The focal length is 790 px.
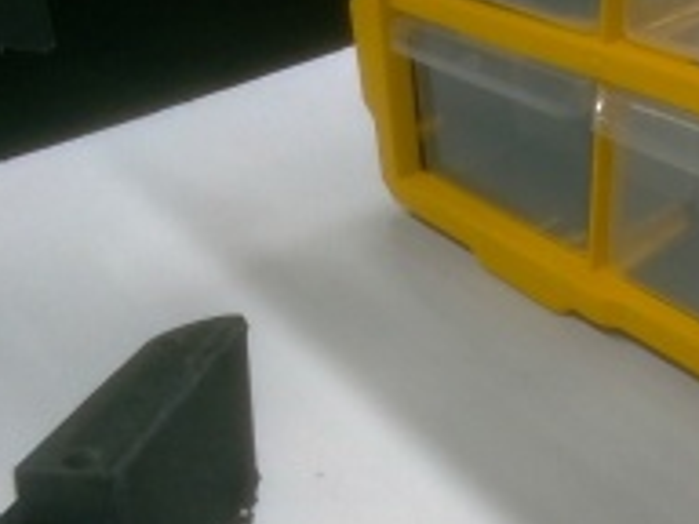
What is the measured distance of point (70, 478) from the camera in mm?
66

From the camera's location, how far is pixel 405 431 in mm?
292

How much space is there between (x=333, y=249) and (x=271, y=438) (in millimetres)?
124

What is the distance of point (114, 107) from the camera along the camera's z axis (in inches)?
22.08

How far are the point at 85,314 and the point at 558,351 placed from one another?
215mm

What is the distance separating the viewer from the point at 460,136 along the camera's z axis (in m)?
0.367

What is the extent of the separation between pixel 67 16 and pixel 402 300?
1.021 ft

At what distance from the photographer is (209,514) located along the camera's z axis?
0.273 ft

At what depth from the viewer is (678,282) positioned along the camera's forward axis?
0.286 meters

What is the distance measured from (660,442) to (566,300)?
0.076m

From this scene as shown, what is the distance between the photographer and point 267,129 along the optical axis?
520 mm

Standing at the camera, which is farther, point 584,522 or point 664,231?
point 664,231

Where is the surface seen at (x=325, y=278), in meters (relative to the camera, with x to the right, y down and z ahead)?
(-0.010, 0.008, 0.380)

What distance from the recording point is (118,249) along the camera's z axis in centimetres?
42.4

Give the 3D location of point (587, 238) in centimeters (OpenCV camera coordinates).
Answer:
(9.7, -1.0, 31.2)

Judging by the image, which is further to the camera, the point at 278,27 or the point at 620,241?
the point at 278,27

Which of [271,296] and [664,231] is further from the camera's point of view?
[271,296]

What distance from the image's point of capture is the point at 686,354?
0.923 ft

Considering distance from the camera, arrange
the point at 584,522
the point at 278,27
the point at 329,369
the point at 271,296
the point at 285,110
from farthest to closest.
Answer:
the point at 278,27 > the point at 285,110 > the point at 271,296 > the point at 329,369 > the point at 584,522

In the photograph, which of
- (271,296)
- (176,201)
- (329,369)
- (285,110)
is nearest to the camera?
(329,369)

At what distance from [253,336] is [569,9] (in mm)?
186

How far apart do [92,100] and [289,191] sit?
18.0 centimetres

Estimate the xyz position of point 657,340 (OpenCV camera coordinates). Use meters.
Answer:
(0.118, 0.030, 0.291)
